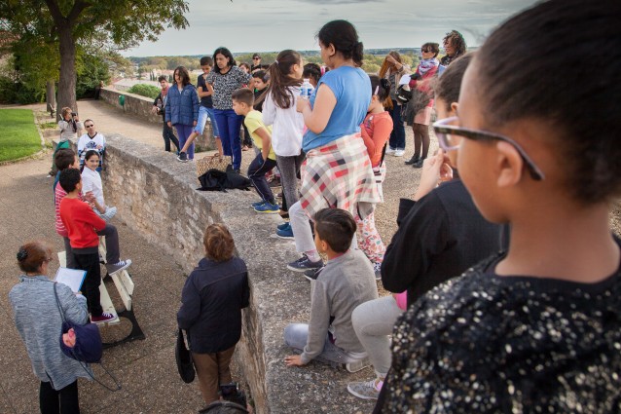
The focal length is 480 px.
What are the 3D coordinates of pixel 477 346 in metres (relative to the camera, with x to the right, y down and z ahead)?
(0.26, 0.22, 0.76)

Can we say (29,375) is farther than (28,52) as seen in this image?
No

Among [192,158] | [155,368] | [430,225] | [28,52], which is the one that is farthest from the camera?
[28,52]

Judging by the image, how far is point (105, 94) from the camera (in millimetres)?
27094

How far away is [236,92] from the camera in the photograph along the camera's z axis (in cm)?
584

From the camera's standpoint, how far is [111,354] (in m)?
5.75

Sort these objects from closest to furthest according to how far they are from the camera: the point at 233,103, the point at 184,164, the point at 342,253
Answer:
the point at 342,253
the point at 233,103
the point at 184,164

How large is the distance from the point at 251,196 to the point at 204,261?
237 cm

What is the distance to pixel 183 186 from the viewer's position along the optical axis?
692 cm

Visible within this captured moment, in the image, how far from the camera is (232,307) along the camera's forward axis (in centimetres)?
390

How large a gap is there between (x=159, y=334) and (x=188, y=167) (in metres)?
2.71

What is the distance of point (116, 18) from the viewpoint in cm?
1725

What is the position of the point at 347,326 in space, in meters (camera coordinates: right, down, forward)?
(0.22, 0.69, 2.79)

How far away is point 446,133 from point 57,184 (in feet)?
20.3

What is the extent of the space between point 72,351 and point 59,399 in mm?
722

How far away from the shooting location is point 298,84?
4699 mm

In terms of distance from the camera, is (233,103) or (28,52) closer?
(233,103)

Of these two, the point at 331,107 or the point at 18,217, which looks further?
the point at 18,217

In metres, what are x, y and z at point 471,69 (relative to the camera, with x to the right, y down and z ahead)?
(0.27, -0.23, 0.82)

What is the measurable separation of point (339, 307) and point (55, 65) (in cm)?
2189

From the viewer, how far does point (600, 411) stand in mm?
721

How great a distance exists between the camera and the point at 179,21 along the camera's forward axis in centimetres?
1773

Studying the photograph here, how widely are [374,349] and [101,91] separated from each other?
29.2m
